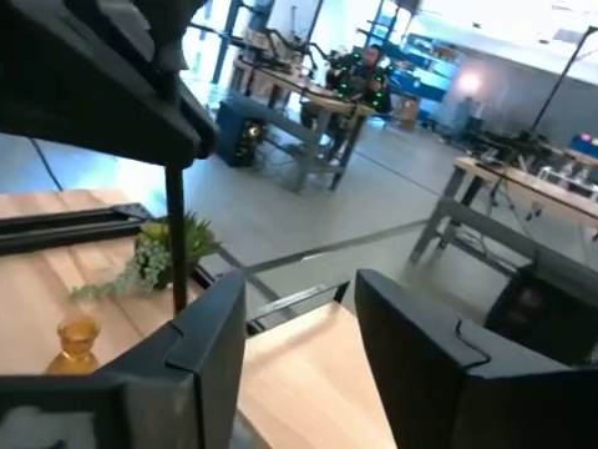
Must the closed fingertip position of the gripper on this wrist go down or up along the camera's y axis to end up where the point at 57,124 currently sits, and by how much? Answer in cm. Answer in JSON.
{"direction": "up", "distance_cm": 4.8}

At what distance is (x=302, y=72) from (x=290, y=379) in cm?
415.0

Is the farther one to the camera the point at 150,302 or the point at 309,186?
the point at 309,186

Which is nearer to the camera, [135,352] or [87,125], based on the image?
[135,352]

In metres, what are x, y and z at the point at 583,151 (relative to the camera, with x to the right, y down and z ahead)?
(2.969, -0.763, 4.412)

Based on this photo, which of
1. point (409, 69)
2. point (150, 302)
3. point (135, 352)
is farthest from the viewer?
point (409, 69)

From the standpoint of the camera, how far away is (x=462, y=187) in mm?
3357

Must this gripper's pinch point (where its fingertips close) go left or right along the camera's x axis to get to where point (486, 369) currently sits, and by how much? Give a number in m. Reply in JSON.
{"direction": "right", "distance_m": 0.025}

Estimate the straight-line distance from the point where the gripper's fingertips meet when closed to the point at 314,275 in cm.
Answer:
239.7

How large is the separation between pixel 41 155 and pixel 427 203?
3693mm

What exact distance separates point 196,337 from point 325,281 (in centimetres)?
243.3

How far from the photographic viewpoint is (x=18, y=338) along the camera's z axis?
448mm

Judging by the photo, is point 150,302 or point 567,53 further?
point 567,53

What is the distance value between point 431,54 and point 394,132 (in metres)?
0.96

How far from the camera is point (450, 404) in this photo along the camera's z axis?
67 millimetres

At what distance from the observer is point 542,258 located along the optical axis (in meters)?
2.42

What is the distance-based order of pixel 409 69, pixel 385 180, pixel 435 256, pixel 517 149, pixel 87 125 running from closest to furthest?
1. pixel 87 125
2. pixel 517 149
3. pixel 435 256
4. pixel 409 69
5. pixel 385 180

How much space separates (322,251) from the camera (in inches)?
108.51

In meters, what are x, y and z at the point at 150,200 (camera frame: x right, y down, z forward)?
(-0.988, -0.161, 2.623)

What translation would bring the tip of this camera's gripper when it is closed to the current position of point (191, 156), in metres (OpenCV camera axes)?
(-0.035, -0.038, 0.008)

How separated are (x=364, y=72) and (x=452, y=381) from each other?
4065mm

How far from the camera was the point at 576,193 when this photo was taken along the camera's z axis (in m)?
2.63

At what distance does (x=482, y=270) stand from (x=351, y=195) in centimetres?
132.6

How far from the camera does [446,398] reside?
68 mm

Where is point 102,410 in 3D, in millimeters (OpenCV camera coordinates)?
(-16, 15, 32)

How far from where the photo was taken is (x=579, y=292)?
7.497ft

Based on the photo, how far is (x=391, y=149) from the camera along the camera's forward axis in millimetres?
4889
